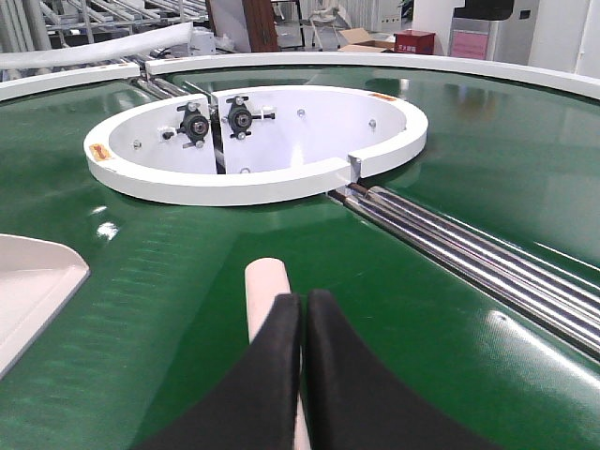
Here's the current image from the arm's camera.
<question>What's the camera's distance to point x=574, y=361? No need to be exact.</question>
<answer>Looks like 0.40 m.</answer>
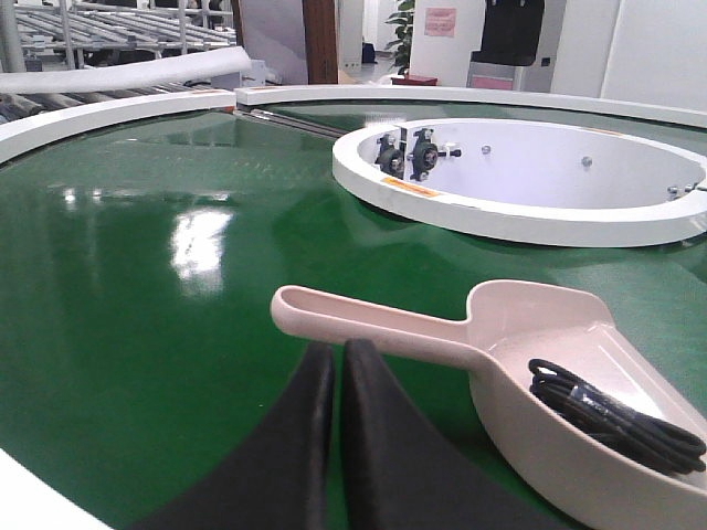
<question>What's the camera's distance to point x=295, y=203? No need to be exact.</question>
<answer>Looks like 0.72 m.</answer>
